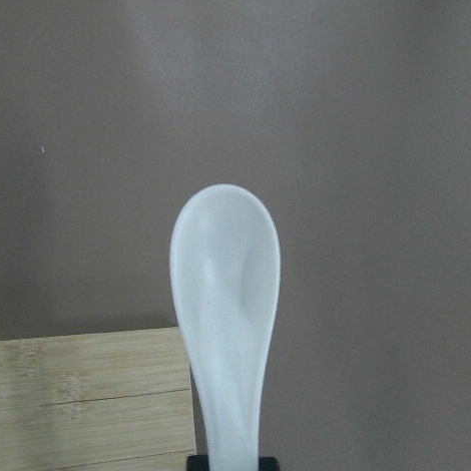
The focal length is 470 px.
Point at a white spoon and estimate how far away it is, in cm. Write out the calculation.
Pixel: (224, 246)
Edges: (180, 327), (272, 327)
Size in the image = 272 - 180 = 92 px
Actual size ~ 3.1 cm
Depth = focal length * actual size / size in the image = 470 * 3.1 / 92 = 15.8 cm
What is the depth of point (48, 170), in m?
0.276
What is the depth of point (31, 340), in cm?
23.8
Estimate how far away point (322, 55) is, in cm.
33.8
